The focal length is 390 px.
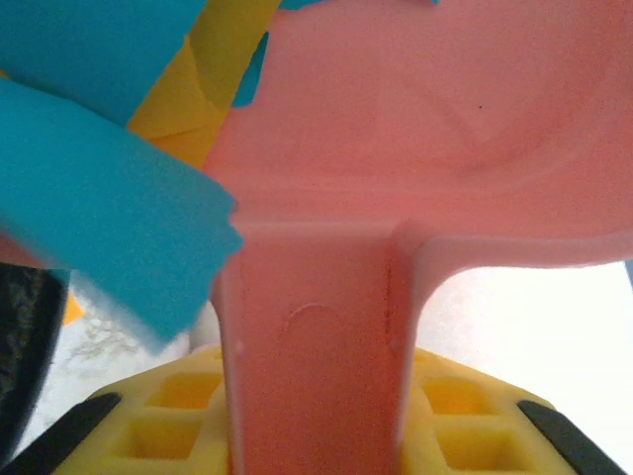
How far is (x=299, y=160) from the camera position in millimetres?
76

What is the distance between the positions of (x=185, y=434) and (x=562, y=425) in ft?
0.177

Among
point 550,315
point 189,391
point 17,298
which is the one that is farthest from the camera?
point 550,315

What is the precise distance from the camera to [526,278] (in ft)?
2.751

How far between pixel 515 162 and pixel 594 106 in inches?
0.66

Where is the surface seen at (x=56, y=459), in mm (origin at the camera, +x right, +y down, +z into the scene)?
(-32, 28, 47)

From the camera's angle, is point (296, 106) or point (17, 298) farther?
point (17, 298)

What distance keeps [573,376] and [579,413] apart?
6.7cm

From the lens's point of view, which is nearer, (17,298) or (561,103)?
(561,103)

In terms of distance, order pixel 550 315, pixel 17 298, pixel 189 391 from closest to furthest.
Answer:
1. pixel 189 391
2. pixel 17 298
3. pixel 550 315

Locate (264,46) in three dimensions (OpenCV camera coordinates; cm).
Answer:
(-0.9, -3.5, 7.1)

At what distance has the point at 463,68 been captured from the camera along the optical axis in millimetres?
73

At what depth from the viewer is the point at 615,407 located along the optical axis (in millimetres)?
733

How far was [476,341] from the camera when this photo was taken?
808 mm

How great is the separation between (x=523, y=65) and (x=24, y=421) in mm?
134

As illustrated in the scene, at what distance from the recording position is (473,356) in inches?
31.40

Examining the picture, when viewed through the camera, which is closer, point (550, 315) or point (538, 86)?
point (538, 86)

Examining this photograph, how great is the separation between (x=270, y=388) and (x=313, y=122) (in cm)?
4.9

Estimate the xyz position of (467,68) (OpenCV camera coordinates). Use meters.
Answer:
(0.029, -0.032, 0.073)

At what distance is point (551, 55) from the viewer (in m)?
0.072

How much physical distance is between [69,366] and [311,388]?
0.528 meters

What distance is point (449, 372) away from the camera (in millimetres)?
68

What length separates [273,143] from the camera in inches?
2.99
